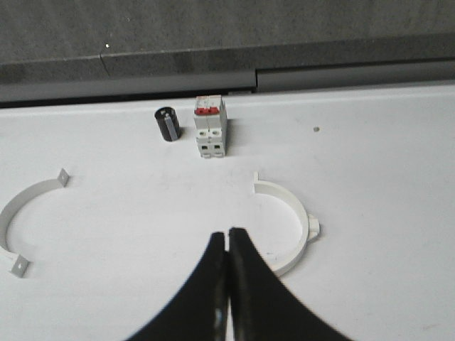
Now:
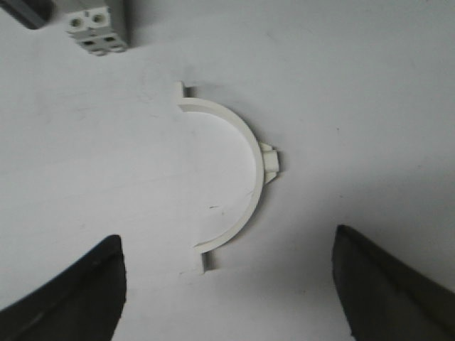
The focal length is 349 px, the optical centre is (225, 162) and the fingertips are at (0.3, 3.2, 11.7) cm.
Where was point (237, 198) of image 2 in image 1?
[287, 250]
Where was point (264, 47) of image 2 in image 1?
[311, 163]
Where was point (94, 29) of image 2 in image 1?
[211, 138]
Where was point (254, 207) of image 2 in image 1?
[300, 254]
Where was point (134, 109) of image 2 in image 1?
[222, 188]
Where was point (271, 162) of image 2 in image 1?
[314, 224]
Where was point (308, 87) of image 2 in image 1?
[341, 188]
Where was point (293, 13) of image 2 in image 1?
[332, 148]
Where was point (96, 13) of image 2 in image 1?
[214, 130]
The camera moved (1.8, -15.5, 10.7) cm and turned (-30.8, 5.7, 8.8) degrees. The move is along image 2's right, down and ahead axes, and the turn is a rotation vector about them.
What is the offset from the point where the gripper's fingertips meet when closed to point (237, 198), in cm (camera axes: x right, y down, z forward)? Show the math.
Same point in image 1: (287, 250)
Lens distortion: small
With the camera's turn undone = (287, 250) rotated by (30.8, -5.7, -8.8) degrees = (250, 50)
Parallax in y = 50 − 198 = -148 px
Pixels from centre = 50 − 162 = -112 px
Depth = (focal length × move down − pixels from centre × move ahead) ÷ parallax = (349 × (-15.5) − (-112) × 10.7) ÷ (-148) = (-5409.5 − (-1198.4)) ÷ (-148) = -4211.1 ÷ (-148) = 28.5 cm
Right of the camera = (x − centre x) × depth ÷ focal length = (237 − 225) × 28.5 ÷ 349 = 1.0 cm
Down from the camera = (y − centre y) × depth ÷ focal length = (198 − 162) × 28.5 ÷ 349 = 2.9 cm
From the fingertips = (right, down, depth) − fingertips = (1.0, 2.9, 28.5) − (0.3, 3.2, 11.7) = (0.7, -0.3, 16.8) cm
If I closed now, would that point be between the fingertips? no
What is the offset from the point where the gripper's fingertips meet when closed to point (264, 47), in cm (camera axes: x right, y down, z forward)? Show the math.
Same point in image 1: (311, 163)
Lens distortion: small
With the camera's turn undone = (311, 163) rotated by (30.8, -5.7, -8.8) degrees = (268, -55)
Parallax in y = -55 − 47 = -102 px
Pixels from centre = -55 − 162 = -217 px
Depth = (focal length × move down − pixels from centre × move ahead) ÷ parallax = (349 × (-15.5) − (-217) × 10.7) ÷ (-102) = (-5409.5 − (-2321.9)) ÷ (-102) = -3087.6 ÷ (-102) = 30.3 cm
Right of the camera = (x − centre x) × depth ÷ focal length = (264 − 225) × 30.3 ÷ 349 = 3.4 cm
Down from the camera = (y − centre y) × depth ÷ focal length = (47 − 162) × 30.3 ÷ 349 = -10.0 cm
From the fingertips = (right, down, depth) − fingertips = (3.4, -10.0, 30.3) − (0.3, 3.2, 11.7) = (3.1, -13.2, 18.6) cm
If I closed now, would that point be between the fingertips? no
